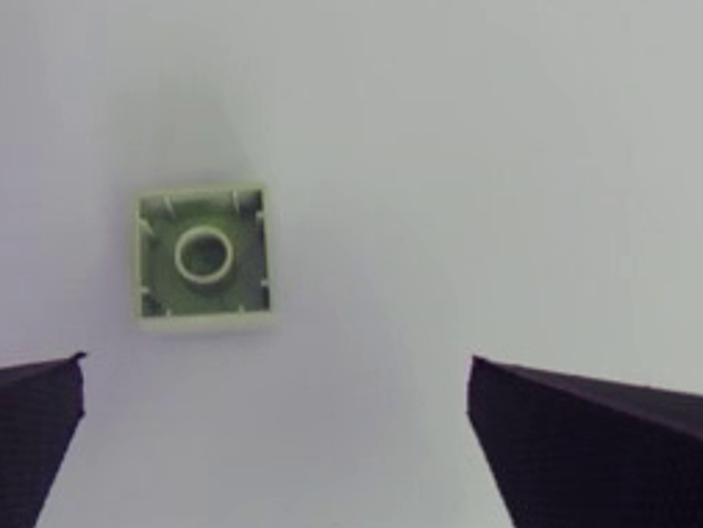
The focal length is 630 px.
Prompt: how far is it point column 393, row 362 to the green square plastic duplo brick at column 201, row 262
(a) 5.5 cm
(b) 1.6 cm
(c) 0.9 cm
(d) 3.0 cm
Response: (a)

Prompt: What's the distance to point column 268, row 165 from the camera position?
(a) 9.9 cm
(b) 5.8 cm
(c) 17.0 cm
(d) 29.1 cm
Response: (c)

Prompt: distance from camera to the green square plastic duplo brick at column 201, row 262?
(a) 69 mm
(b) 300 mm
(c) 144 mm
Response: (c)

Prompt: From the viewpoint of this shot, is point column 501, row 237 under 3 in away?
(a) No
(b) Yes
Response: (a)

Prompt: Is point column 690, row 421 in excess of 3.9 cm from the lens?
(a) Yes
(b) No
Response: (a)

